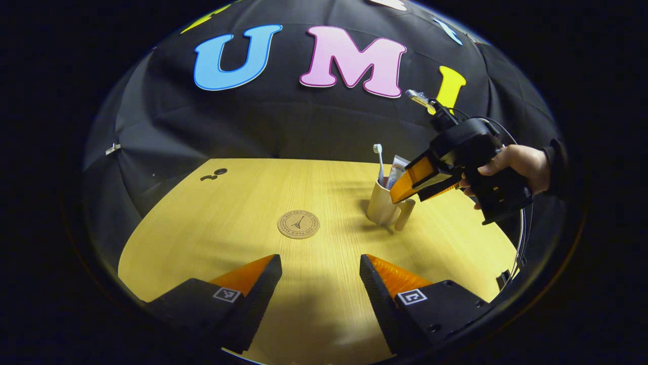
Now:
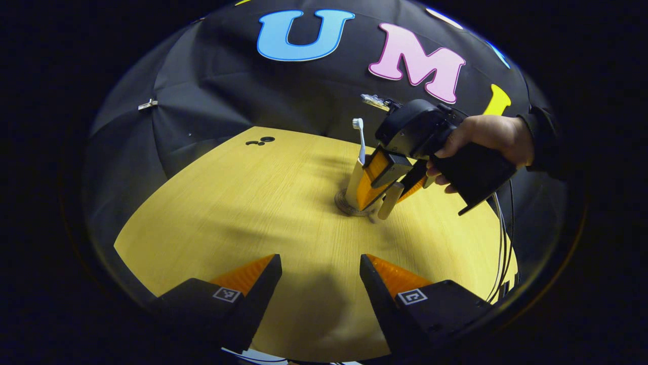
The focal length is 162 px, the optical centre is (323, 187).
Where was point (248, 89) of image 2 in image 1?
[196, 124]
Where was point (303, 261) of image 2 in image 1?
hidden
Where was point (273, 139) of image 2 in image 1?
[226, 170]
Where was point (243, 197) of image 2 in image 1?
[199, 233]
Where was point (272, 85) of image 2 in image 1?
[216, 117]
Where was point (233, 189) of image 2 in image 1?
[191, 227]
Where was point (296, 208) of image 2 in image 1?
[244, 238]
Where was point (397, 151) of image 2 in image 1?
moved
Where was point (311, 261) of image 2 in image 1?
hidden
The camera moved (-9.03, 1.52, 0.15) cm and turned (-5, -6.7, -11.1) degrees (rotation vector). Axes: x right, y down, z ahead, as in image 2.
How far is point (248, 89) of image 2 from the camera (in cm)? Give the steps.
Match in image 1: (196, 124)
Lens distortion: too large to triangulate
Estimated depth ~ 45.4 cm
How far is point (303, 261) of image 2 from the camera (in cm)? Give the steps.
Match in image 1: hidden, so can't triangulate
Estimated depth ~ 21.9 cm
